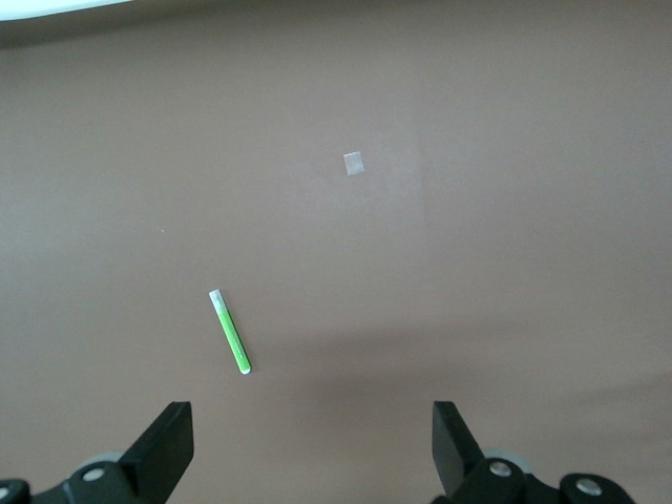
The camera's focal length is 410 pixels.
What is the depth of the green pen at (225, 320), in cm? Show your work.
Physical size ≈ 13.3 cm
Opposite edges: (213, 290), (247, 373)
Size in pixels = sqrt((247 - 213)^2 + (373 - 290)^2) = 90 px
Depth = focal length * physical size / size in pixels = 410 * 13.3 / 90 = 60.6 cm
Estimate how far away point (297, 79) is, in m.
0.579
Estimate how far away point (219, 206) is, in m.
0.600
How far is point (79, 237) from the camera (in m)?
0.624
